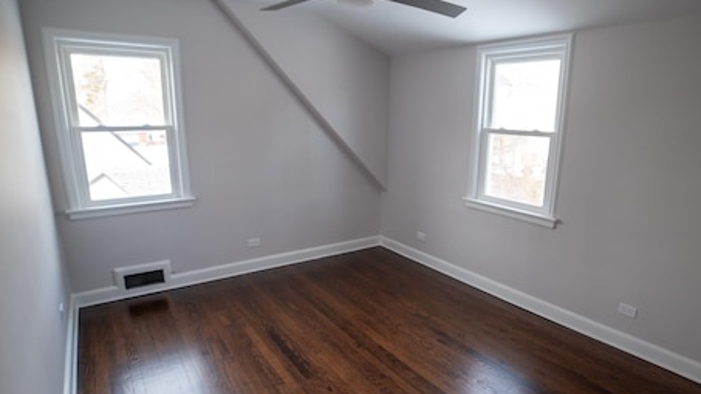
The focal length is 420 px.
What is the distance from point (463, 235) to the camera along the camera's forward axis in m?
4.12

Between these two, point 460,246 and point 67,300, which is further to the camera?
point 460,246

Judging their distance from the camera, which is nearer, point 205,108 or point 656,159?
point 656,159

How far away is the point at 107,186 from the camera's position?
12.4 ft

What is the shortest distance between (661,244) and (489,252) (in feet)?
4.89

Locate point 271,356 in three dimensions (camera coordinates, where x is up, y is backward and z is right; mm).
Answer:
(-1102, -2908, -526)

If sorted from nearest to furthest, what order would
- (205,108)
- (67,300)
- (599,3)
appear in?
(599,3)
(67,300)
(205,108)

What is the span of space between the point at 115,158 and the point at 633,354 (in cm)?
436

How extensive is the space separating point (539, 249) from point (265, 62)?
10.0 ft

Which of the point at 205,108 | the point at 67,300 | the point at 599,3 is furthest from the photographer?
the point at 205,108

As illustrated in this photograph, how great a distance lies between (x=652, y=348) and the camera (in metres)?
2.65

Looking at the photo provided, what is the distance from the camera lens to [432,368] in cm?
270

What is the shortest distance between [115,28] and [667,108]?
13.2 feet

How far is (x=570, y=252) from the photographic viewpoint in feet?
10.3

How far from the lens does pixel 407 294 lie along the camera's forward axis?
12.7 feet

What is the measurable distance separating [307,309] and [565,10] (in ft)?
9.77

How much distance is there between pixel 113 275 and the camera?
12.6ft

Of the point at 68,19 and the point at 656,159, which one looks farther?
the point at 68,19

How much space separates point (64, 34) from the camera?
342cm

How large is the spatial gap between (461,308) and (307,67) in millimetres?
2735

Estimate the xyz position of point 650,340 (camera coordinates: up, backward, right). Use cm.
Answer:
(-101, -266, 212)

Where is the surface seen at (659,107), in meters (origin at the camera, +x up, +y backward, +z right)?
(0.58, -2.52, 2.00)

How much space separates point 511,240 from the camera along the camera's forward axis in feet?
11.9
